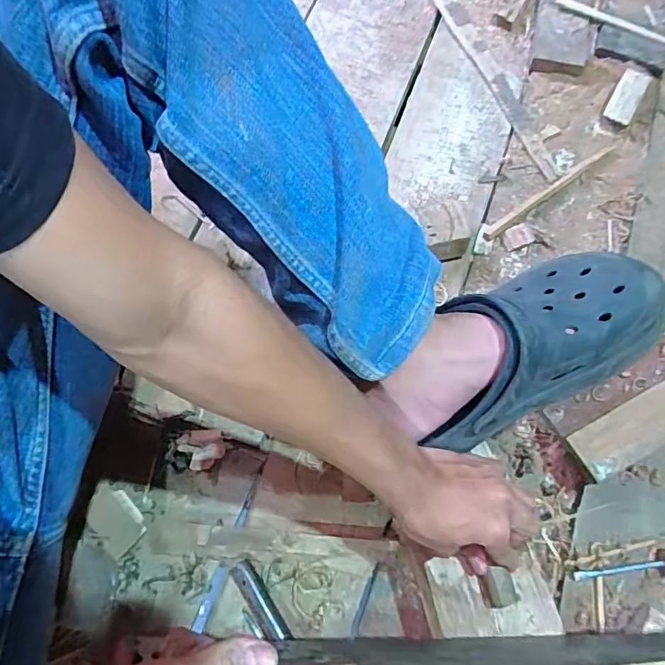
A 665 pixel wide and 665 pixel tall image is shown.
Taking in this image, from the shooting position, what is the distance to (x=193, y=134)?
0.294 m

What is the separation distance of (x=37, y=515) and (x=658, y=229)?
2.419 ft

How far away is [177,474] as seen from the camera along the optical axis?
56.5cm

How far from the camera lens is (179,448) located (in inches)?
22.32

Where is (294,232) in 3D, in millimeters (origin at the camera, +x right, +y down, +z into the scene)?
(-25, -65, 339)

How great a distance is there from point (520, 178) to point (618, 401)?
316 millimetres

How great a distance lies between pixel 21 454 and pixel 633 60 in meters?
0.871

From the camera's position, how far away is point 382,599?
20.34 inches

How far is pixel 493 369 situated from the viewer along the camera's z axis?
1.282 feet

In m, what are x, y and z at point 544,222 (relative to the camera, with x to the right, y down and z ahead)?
(0.271, -0.140, 0.661)

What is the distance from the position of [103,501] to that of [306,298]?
35.3 cm

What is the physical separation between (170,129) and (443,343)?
235mm

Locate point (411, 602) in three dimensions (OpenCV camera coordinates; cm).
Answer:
(7.9, 27.1, 51.9)

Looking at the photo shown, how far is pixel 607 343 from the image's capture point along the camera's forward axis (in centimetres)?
39.7

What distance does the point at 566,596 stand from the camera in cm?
51.3

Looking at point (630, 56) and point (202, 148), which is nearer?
point (202, 148)

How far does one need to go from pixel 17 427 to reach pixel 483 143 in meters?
0.637

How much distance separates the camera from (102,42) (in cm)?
26.9

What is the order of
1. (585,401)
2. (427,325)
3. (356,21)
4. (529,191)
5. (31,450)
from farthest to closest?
(356,21) → (529,191) → (585,401) → (427,325) → (31,450)

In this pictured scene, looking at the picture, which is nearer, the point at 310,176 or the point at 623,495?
the point at 310,176

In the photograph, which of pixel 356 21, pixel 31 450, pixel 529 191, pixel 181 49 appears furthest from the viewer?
pixel 356 21

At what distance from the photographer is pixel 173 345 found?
10.20 inches

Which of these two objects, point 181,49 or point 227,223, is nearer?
point 181,49
